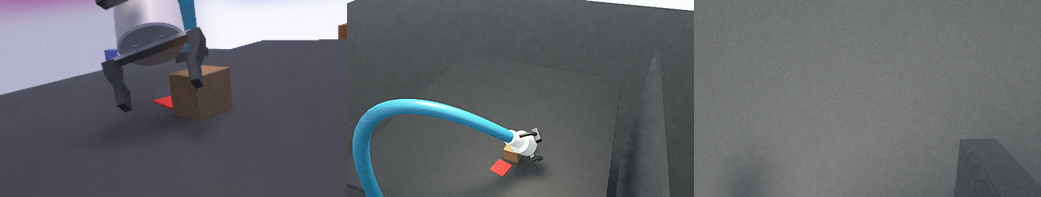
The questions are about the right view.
[request] What is the direct line distance between point column 873, row 82 and point column 945, row 49, in centimeters? Return JSON.
[reply] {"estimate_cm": 3.0}
[request] Could you tell me how far apart point column 936, row 48 and point column 962, row 80 really are, in centimeters? Return JSON.
[reply] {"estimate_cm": 1.6}
[request] Need depth of point column 936, row 48 from the camera. Give it in centimeters. Return JSON.
[reply] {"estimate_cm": 16.7}
[request] What depth does the camera see point column 945, row 49 at, in centimeters? Return JSON.
[reply] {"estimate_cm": 16.7}
[request] Give me the depth of point column 838, row 40. Give it in centimeters. Return JSON.
[reply] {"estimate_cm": 17.5}
[request] Could you estimate how far point column 724, row 59 is from the camera, in centimeters? Return JSON.
[reply] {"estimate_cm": 18.2}
[request] Could you check if point column 873, row 82 is closer to the camera than 11 centimeters? Return JSON.
[reply] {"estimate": false}
[request] Depth of point column 775, row 100 from the viewer, in centimeters? Return JSON.
[reply] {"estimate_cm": 17.2}
